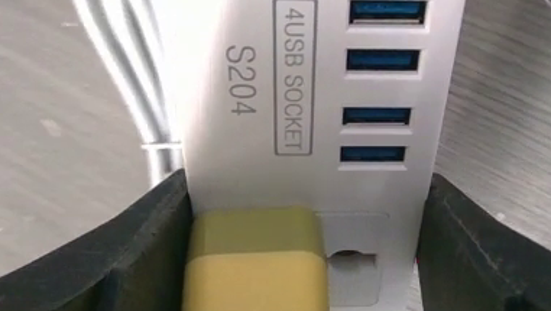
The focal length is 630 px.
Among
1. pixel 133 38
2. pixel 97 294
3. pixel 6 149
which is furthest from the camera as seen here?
pixel 6 149

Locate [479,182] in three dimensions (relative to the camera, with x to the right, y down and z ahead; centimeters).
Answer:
(7.6, 1.0, 23.0)

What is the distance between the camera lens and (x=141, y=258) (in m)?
0.100

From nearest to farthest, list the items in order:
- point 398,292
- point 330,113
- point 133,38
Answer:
point 330,113 < point 398,292 < point 133,38

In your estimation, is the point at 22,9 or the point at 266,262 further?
the point at 22,9

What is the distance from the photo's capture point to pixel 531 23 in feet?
0.679

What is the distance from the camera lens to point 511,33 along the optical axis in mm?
210

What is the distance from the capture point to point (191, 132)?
0.377ft

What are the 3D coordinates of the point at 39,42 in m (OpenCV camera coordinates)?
(-0.105, -0.051, 0.283)

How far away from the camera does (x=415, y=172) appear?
0.398 feet

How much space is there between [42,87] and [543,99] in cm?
21.4

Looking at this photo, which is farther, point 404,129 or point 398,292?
point 398,292

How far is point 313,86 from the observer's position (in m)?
0.108

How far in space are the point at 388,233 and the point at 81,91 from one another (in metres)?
0.192

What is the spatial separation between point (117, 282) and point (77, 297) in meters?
0.012

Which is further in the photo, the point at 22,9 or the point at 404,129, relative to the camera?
the point at 22,9

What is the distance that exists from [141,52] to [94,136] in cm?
4.8

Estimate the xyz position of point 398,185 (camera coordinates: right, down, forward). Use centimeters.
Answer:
(2.4, 0.6, 12.3)

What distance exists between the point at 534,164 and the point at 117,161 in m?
0.177

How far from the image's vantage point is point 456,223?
0.349 feet

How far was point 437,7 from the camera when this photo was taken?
0.322ft

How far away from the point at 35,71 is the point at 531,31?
0.213 metres

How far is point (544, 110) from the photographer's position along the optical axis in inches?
8.42
